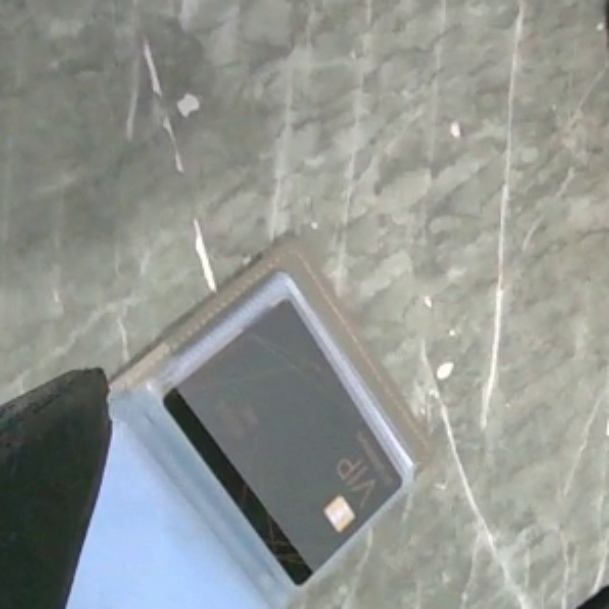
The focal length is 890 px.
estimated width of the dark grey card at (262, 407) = 5 cm.
